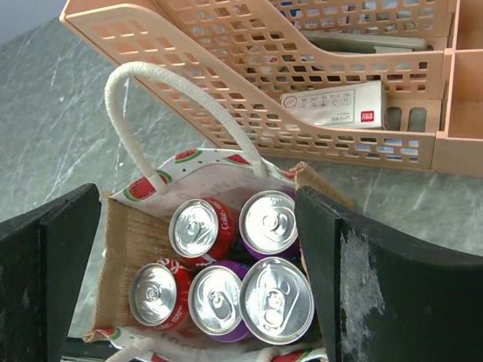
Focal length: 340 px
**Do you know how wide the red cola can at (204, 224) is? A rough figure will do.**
0.07 m

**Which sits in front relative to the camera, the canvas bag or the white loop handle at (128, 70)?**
the white loop handle

